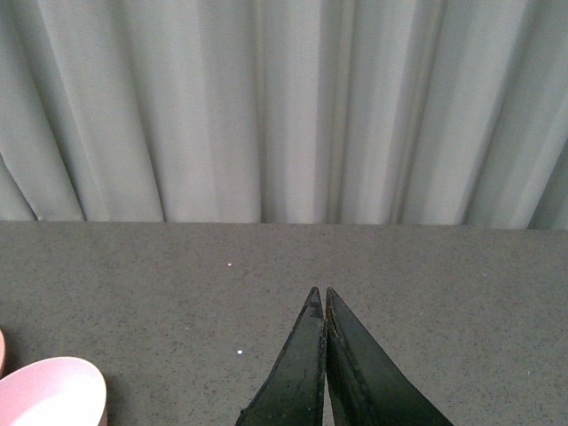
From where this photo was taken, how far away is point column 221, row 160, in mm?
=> 563 millimetres
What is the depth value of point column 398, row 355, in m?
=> 0.403 metres
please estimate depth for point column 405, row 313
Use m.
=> 0.456 metres
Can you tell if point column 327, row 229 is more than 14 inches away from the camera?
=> yes
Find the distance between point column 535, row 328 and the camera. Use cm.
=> 43.6 centimetres
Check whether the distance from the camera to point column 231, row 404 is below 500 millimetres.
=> yes
